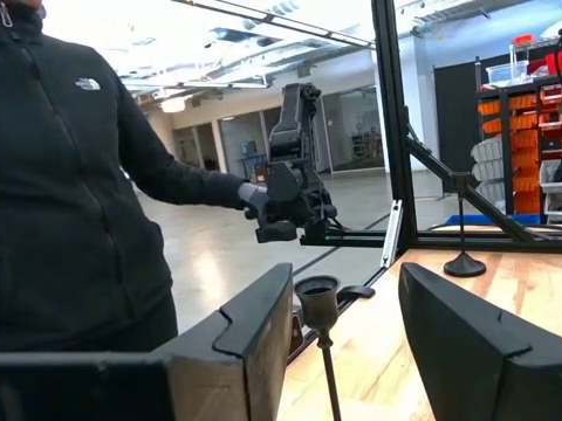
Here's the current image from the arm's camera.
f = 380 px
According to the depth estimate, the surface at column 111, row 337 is 2 feet from the camera.
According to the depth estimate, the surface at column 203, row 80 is 16 feet from the camera.
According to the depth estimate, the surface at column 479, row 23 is 14 feet from the camera.
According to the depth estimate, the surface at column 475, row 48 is 14 feet from the camera.
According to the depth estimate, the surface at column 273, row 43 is 16 feet from the camera.
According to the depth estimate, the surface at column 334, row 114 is 16 feet from the camera.
